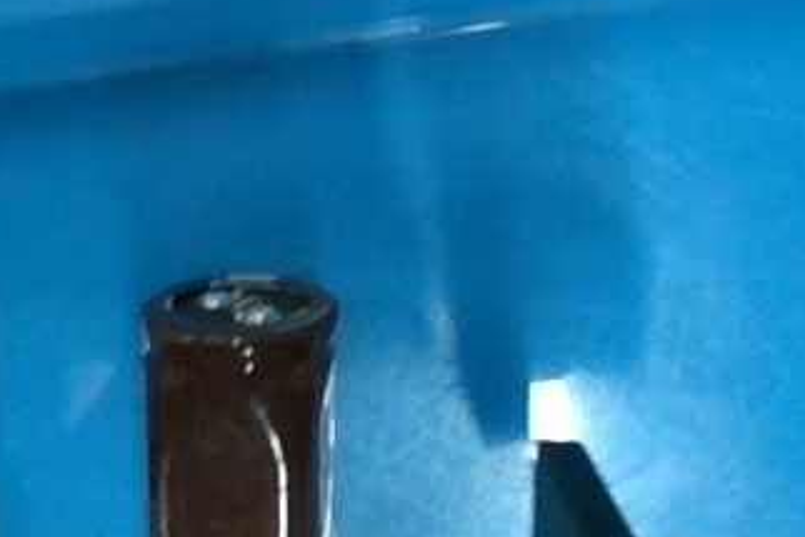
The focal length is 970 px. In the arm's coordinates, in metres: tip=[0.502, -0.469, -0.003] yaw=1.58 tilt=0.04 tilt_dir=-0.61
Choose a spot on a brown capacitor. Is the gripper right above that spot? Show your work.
Brown capacitor: at (243, 485)
Going straight down, the gripper lands at: (257, 496)
Offset right in the image ~ 0.000 m
Offset up in the image ~ 0.014 m
Image right, in the arm's axes = (cos(yaw), sin(yaw)) = (cos(1.58), sin(1.58)) = (-0.009, 1.000)
Image up, in the arm's axes = (-sin(yaw), cos(yaw)) = (-1.000, -0.009)
Move = offset right * image right + offset up * image up = 0.000 * (-0.009, 1.000) + 0.014 * (-1.000, -0.009) = (-0.014, 0.000) m
New position = tip + move = (0.502, -0.469) + (-0.014, 0.000) = (0.488, -0.469) m
Length of the move = sqrt((-0.014)**2 + 0.000**2) = 0.014 m
Lined up (within 0.02 m)? 0.014 < 0.02, so yes
